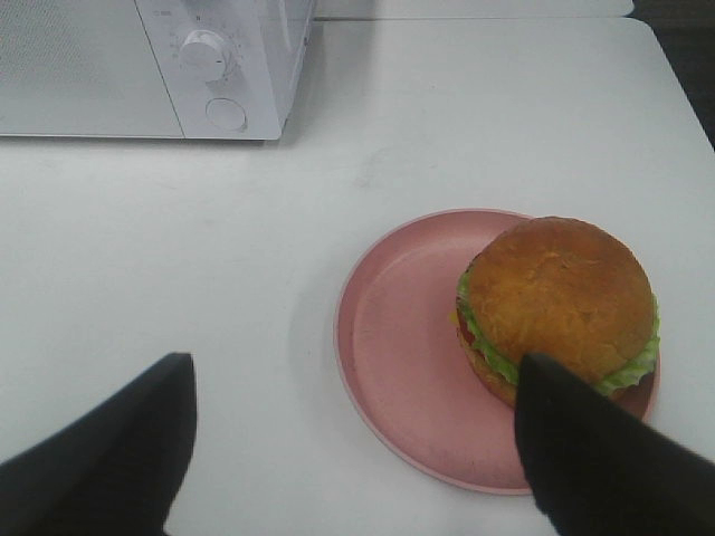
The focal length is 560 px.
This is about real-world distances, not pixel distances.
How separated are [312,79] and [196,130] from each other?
156 mm

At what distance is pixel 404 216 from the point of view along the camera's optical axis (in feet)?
1.584

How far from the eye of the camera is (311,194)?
1.651 feet

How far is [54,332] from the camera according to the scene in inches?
16.58

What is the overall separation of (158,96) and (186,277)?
169 millimetres

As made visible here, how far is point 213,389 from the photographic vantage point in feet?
1.271

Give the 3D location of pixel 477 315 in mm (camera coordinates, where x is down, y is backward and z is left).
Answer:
(42, -343, -74)

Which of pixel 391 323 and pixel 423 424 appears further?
pixel 391 323

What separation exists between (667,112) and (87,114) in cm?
56.0

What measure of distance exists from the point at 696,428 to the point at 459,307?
0.549 ft

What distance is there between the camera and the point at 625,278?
314mm

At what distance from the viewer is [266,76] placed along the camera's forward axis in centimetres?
47.2

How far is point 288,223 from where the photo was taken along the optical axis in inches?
18.98

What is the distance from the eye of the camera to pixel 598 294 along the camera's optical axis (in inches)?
12.18

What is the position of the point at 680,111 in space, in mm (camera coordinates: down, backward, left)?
(-136, -564, -323)

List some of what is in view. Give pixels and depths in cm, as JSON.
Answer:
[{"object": "flat round pink plate", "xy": [397, 357], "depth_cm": 39.3}]

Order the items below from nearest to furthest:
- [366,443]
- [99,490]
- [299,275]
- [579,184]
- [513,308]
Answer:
[99,490] < [513,308] < [366,443] < [299,275] < [579,184]

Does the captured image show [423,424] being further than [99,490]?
Yes
